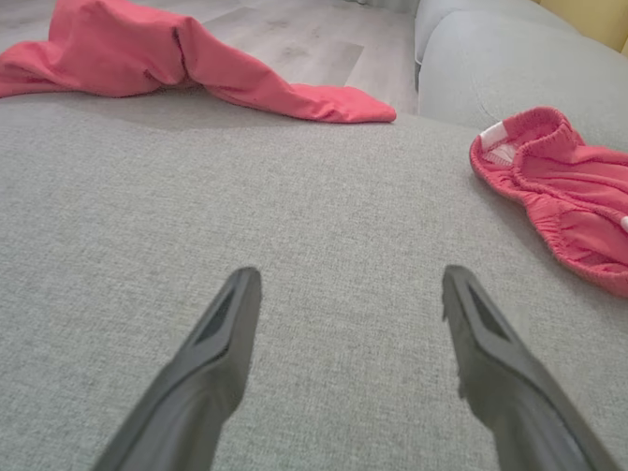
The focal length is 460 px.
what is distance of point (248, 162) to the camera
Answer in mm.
Point (248, 162) sits about 299 millimetres away.
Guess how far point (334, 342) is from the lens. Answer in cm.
Estimated at 19.1 centimetres.
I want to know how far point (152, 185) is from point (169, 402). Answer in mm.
It's about 213 millimetres.
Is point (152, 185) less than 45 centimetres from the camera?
Yep
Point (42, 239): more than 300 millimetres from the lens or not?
Nope
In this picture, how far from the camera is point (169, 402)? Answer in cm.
Close to 7.1 centimetres.
